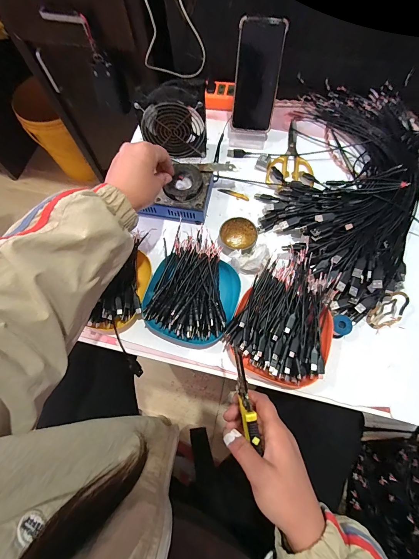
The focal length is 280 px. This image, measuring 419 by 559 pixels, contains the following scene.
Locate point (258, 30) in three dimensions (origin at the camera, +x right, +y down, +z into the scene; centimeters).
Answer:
(8.2, -41.0, 46.2)

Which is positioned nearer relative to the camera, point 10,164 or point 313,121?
point 313,121

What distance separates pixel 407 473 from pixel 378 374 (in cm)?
27.3

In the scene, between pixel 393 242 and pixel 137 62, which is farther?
pixel 137 62

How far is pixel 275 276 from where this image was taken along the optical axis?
42.1 centimetres

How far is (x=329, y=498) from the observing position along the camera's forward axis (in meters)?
0.403

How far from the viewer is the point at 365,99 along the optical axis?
55.9 cm

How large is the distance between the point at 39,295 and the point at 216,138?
468 millimetres

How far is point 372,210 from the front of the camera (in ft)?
1.506

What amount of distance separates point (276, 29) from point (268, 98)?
0.096m

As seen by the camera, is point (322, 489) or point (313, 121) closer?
point (322, 489)

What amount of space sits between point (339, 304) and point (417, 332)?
11.9cm

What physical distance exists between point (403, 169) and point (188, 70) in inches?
18.00

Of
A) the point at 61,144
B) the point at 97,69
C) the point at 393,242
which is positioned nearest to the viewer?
the point at 393,242

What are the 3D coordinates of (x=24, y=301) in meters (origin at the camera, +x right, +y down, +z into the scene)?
(-0.179, 0.021, 0.270)

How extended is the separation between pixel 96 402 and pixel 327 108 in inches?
27.77

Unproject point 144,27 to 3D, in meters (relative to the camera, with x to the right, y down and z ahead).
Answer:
(-0.126, -0.490, 0.547)

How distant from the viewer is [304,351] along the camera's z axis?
0.374 metres

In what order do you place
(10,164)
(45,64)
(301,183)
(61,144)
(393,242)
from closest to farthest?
1. (393,242)
2. (301,183)
3. (45,64)
4. (61,144)
5. (10,164)

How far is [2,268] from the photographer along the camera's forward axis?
0.893 ft

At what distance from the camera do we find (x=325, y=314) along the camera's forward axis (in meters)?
0.408

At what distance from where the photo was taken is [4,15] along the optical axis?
60.9cm

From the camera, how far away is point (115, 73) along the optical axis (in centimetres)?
62.6
